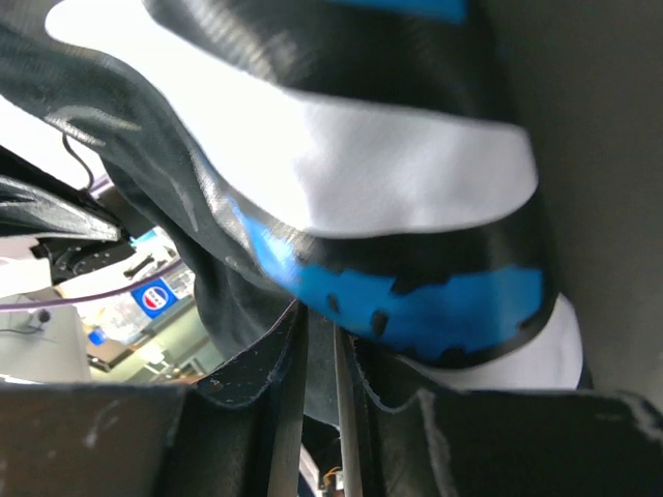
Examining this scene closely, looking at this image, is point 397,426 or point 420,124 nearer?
point 397,426

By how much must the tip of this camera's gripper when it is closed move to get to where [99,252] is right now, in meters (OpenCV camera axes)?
(-0.233, -0.020, 0.263)

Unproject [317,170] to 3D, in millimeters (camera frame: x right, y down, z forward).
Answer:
(-2, -14, 71)

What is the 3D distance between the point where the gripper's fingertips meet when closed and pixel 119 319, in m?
0.759

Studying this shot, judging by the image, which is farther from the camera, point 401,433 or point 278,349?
point 278,349

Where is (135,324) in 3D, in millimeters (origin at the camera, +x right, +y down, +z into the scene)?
(-384, 142, 790)

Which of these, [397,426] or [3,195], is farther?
[3,195]

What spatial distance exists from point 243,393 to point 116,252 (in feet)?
1.376

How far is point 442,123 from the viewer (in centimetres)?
6.8

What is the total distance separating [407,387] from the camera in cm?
7.4

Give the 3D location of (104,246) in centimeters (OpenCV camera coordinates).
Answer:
(-23.3, -0.5, 41.2)

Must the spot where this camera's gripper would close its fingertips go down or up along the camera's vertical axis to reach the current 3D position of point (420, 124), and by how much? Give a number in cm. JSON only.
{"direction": "up", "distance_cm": 4.1}

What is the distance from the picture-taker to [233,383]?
75mm

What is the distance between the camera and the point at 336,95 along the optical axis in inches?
2.60

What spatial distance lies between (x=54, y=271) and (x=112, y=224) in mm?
267

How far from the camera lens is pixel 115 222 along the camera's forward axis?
0.611 ft

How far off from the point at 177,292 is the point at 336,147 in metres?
0.800

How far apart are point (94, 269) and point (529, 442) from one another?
469 mm

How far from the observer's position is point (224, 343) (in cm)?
22.5

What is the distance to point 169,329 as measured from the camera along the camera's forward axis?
6006 millimetres

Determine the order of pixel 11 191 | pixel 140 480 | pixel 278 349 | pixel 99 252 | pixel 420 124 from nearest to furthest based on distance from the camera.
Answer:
1. pixel 140 480
2. pixel 420 124
3. pixel 278 349
4. pixel 11 191
5. pixel 99 252

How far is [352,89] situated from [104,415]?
56mm

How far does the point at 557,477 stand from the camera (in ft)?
0.099

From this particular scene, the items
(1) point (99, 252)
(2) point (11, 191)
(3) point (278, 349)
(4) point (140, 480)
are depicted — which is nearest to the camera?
(4) point (140, 480)

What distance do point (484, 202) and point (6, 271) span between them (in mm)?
427

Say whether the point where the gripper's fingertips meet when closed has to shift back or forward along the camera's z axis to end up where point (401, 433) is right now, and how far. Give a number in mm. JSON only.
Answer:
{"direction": "back", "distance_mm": 105}

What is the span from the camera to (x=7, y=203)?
160 mm
